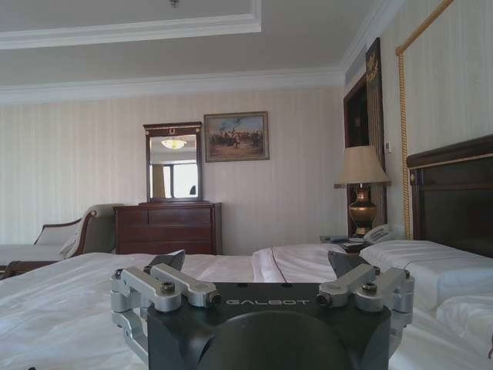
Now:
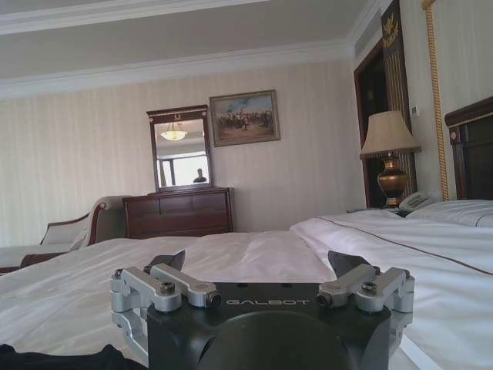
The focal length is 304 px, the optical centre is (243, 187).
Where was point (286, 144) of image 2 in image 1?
[274, 164]
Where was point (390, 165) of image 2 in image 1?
[361, 196]
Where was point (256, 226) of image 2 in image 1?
[241, 241]
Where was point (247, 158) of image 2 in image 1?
[236, 175]
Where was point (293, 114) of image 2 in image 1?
[282, 136]
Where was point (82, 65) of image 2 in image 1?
[85, 78]
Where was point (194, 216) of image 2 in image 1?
[179, 229]
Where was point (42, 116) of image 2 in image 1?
[45, 122]
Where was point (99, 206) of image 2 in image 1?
[90, 213]
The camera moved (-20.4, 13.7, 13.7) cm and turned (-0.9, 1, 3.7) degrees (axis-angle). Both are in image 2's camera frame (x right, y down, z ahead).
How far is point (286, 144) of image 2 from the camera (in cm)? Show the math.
Same point in image 1: (274, 164)
Lens distortion: small
With the camera's turn undone = (274, 164) rotated by (0.9, -1, -3.7) degrees = (267, 157)
Shift in x = 267 - 286 = -19 px
Pixels from centre = 267 - 243 = 24 px
Depth = (focal length * move right - pixels from centre * move ahead) / shift = (304 * (-20.4) - 24 * 13.7) / (-19) = (-6201.6 - 328.8) / (-19) = -6530.4 / (-19) = 343.7 cm
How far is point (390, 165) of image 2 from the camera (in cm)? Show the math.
Same point in image 1: (361, 196)
Lens distortion: small
With the camera's turn undone = (361, 196) rotated by (0.9, -1, -3.7) degrees = (355, 184)
Shift in x = 355 - 390 = -35 px
Pixels from centre = 355 - 243 = 112 px
Depth = (focal length * move right - pixels from centre * move ahead) / shift = (304 * (-20.4) - 112 * 13.7) / (-35) = (-6201.6 - 1534.4) / (-35) = -7736 / (-35) = 221.0 cm
